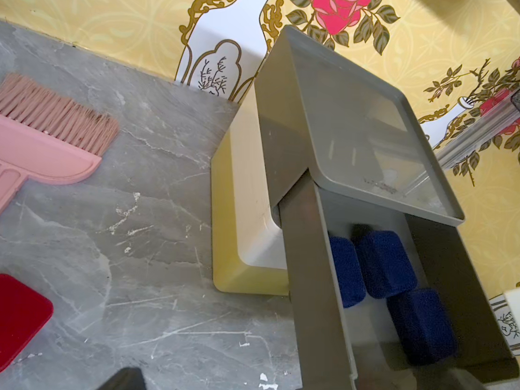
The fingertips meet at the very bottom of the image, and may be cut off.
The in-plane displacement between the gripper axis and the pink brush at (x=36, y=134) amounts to twenty-eight centimetres left and zero centimetres up.
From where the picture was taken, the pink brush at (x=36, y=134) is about thirty-four centimetres away.
